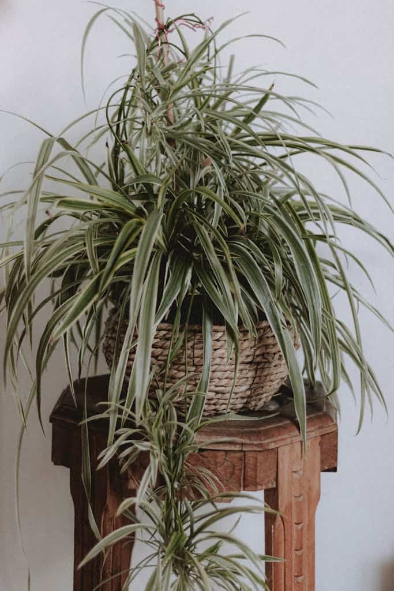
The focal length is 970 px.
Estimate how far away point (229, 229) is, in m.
1.222
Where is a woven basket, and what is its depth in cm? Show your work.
Position in the image: (250, 367)
Endpoints: (104, 340), (285, 377)
Size in the image = √((285 − 104)² + (377 − 340)²) = 185 px
True size ≈ 22.5 cm
Distance = focal length × true size / size in the image = 970 × 22.5 / 185 = 118.0 cm
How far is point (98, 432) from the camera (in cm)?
118.9
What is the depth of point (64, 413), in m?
1.234
